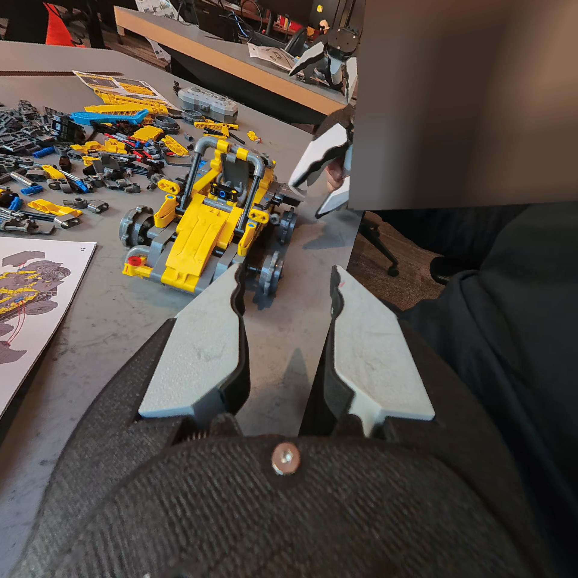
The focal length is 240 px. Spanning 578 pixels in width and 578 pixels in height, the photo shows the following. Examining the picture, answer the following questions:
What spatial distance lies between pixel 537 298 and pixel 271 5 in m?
1.411

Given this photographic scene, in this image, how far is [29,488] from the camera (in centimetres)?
10.6

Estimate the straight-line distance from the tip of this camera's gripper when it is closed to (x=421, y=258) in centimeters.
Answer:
185.2

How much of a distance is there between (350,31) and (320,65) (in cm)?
8.9

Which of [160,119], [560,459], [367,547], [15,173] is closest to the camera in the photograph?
[367,547]

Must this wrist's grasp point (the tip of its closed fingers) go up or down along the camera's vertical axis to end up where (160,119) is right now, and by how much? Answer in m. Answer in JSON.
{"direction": "up", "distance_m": 0.257}

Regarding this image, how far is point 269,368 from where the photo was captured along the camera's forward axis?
0.173 meters

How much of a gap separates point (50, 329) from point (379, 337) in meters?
0.188

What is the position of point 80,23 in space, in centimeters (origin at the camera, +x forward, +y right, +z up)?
(232.9, -200.2, 254.6)

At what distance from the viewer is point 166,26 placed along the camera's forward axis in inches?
24.34

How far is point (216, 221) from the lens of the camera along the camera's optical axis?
185 mm

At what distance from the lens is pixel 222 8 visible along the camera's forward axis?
33.49 inches

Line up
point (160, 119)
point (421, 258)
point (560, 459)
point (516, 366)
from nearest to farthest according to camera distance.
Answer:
point (560, 459), point (516, 366), point (160, 119), point (421, 258)

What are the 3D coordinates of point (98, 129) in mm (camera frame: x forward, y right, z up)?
(328, -258, 215)

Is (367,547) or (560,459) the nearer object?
(367,547)

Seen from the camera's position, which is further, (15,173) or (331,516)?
(15,173)

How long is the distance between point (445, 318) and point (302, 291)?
6.04 inches

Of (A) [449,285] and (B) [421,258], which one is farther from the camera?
(B) [421,258]

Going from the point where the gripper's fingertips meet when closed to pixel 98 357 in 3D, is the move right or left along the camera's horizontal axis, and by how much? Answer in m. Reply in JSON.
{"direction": "left", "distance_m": 0.116}

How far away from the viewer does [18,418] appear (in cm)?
12.0

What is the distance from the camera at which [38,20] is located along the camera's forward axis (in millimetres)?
1544

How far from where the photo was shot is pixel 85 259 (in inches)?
7.47

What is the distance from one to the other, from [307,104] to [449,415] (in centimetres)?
70.2

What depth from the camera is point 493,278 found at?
23.8 centimetres

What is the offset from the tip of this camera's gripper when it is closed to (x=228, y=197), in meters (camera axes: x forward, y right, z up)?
(0.050, -0.050, 0.062)

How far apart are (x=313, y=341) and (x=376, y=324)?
0.114 m

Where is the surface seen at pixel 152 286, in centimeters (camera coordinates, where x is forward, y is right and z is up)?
(19.2, -10.8, 0.2)
